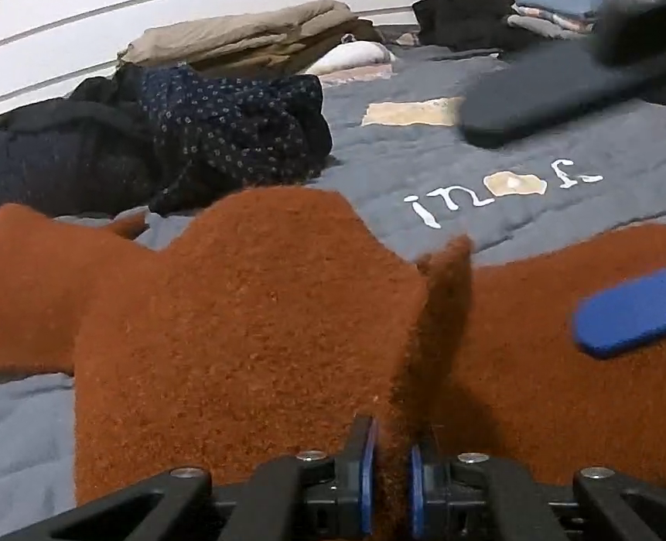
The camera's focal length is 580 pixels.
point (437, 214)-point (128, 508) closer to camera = point (128, 508)
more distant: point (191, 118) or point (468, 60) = point (468, 60)
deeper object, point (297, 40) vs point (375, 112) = point (297, 40)
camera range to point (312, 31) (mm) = 1382
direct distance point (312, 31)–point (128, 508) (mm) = 1447
